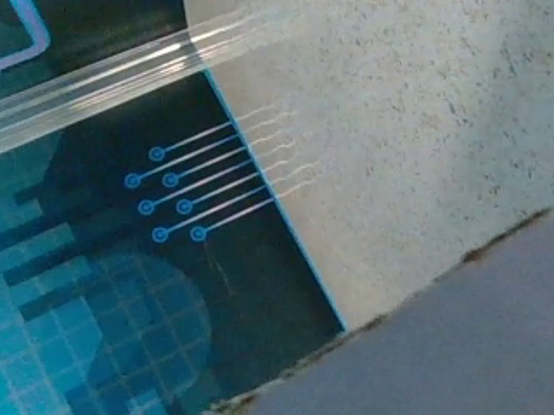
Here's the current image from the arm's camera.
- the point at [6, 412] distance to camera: 0.741 m.
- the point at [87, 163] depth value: 0.834 m.
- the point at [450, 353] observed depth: 0.083 m.
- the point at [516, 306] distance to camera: 0.085 m.
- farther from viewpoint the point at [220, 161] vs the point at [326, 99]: The point at [220, 161].
